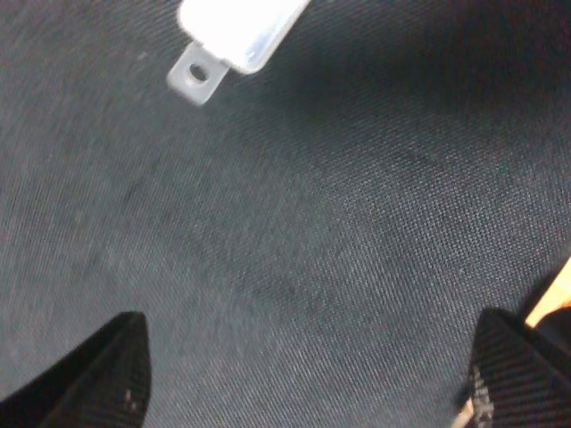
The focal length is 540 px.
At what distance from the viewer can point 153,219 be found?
23.4 centimetres

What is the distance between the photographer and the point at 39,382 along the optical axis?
0.092 metres

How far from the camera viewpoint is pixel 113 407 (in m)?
0.105

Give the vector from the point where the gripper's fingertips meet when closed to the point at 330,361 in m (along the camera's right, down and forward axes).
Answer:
(0.017, 0.041, 0.143)

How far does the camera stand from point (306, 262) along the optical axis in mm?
247

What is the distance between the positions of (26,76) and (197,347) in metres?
0.139

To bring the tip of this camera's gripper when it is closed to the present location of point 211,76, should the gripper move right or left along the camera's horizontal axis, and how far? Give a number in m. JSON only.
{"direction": "left", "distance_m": 0.032}

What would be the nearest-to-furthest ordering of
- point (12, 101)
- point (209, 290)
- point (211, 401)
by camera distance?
point (12, 101), point (209, 290), point (211, 401)

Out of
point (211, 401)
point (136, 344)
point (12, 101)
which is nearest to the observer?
point (136, 344)

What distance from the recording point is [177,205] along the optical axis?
0.763 ft

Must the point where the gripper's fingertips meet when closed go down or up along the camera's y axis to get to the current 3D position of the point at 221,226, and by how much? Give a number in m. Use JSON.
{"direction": "up", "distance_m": 0.026}

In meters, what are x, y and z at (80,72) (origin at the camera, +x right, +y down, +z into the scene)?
(-0.081, -0.056, 0.211)

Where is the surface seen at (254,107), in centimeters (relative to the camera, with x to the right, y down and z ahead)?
(-1.4, -4.5, 22.0)

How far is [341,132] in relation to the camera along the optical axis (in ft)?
0.742

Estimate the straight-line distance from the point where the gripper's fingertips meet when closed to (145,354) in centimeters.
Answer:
3.6

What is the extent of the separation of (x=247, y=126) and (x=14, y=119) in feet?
0.299

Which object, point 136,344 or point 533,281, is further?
point 533,281

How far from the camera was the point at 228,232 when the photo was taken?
0.239 m

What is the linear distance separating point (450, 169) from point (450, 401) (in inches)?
4.86

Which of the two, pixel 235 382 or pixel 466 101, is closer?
pixel 466 101

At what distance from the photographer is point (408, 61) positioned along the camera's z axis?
218 millimetres

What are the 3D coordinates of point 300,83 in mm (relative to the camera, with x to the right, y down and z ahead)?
(4, -54, 218)

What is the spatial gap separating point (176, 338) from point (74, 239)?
0.065 meters

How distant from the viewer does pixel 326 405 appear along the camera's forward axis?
27.7cm

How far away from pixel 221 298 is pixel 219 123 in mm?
81

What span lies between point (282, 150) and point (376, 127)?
0.041m

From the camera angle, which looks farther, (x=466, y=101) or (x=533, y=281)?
(x=533, y=281)
